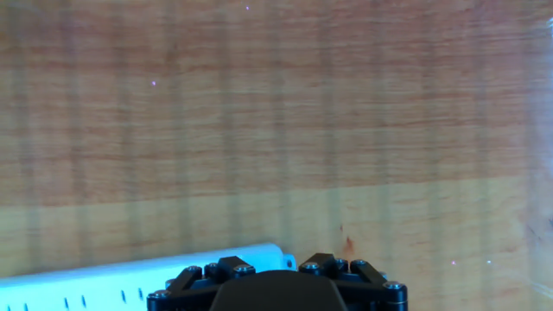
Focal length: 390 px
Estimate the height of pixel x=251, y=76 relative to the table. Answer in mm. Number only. 0
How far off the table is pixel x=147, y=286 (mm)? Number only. 29
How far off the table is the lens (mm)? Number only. 310
